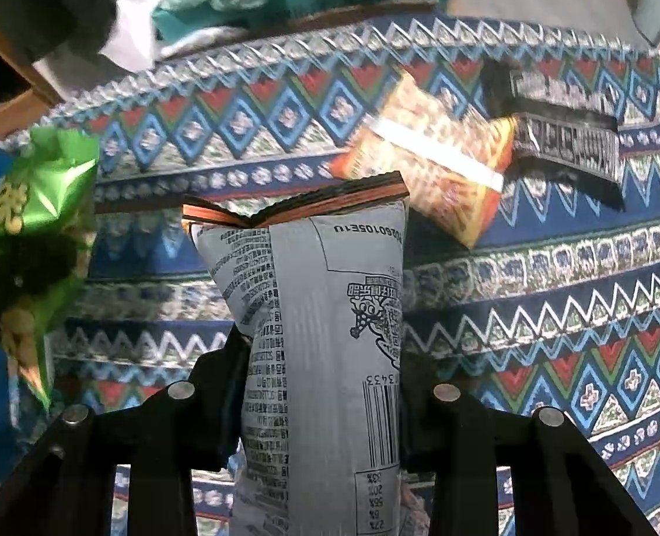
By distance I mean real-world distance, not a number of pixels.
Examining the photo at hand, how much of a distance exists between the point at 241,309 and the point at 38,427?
241 millimetres

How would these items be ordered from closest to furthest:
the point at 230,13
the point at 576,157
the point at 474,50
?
the point at 576,157
the point at 474,50
the point at 230,13

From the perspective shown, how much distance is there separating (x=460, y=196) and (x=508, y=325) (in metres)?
0.081

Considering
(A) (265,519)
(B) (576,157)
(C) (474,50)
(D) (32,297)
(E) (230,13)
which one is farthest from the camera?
(E) (230,13)

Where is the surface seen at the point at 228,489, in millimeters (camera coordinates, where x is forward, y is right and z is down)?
(180, -58, 134)

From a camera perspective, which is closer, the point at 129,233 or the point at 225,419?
the point at 225,419

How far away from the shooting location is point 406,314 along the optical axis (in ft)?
0.661

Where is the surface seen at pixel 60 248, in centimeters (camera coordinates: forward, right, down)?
(13.0, -12.2, -0.6)

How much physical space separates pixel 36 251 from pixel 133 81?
18.8cm

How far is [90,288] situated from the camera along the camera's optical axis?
21.4 centimetres

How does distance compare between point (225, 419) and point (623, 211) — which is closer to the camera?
point (225, 419)

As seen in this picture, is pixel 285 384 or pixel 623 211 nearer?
pixel 285 384

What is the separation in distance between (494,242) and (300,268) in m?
0.156

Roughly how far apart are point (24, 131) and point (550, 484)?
17.68 inches

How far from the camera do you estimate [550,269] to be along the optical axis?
0.193 meters

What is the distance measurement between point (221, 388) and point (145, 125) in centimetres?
23.5

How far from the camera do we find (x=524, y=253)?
0.197 meters

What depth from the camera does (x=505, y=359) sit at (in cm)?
18.6

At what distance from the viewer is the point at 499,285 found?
0.197 metres

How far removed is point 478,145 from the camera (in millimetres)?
167

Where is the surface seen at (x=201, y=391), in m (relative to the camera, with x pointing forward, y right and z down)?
(0.080, -0.031, 0.031)

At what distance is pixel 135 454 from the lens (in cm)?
5.7

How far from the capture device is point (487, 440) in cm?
6.4
